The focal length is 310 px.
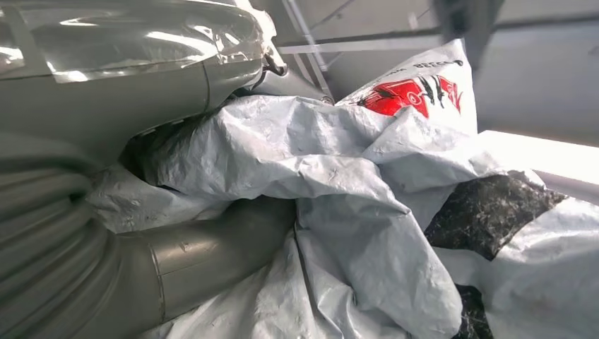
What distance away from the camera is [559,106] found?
78.71 inches

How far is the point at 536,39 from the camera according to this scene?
175.7 centimetres

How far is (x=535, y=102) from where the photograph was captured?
2.09 meters

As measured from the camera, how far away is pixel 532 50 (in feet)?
6.01

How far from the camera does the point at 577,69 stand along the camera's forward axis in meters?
1.77

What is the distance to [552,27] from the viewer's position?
1670mm

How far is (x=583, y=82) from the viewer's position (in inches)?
71.14

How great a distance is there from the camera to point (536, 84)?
1.99 metres
